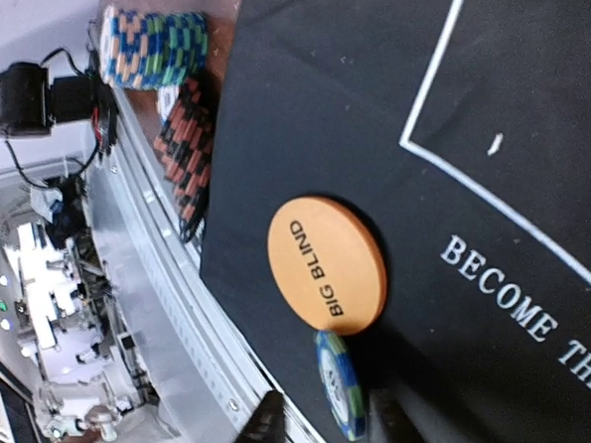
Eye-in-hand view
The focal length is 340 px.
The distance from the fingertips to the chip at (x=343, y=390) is 0.6 cm.
